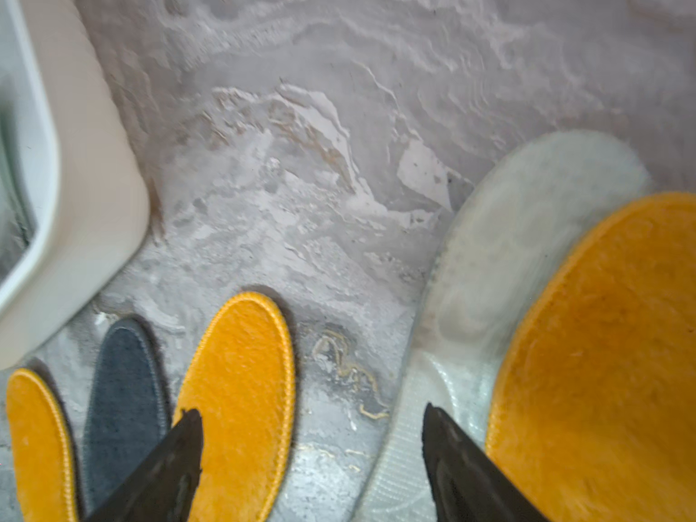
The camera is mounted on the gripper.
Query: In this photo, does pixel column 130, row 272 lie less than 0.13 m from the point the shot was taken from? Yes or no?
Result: No
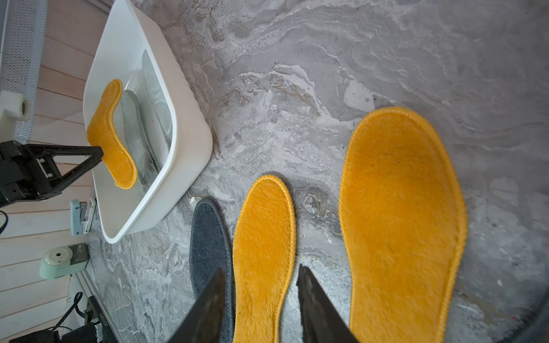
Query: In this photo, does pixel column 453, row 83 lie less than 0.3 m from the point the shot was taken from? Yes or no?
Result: Yes
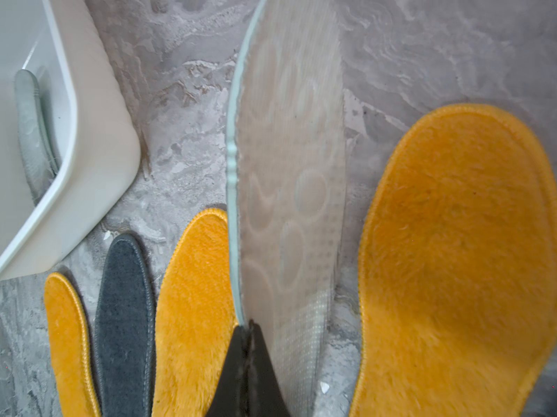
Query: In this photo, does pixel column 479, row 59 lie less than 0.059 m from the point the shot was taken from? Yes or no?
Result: No
